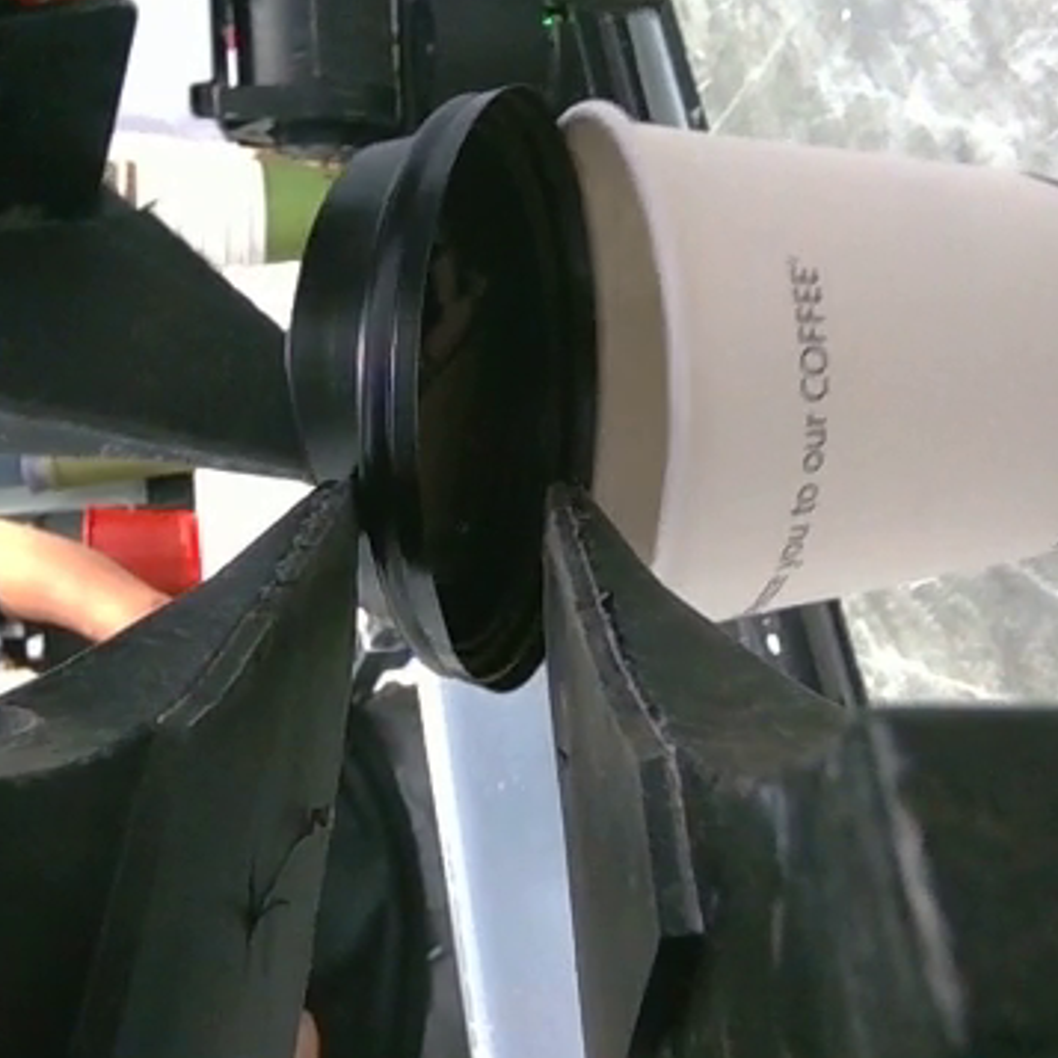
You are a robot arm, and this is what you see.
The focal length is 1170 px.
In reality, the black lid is 3.9 cm wide.
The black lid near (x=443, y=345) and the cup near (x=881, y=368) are 5.9 cm apart.
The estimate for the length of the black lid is 7.4 cm.
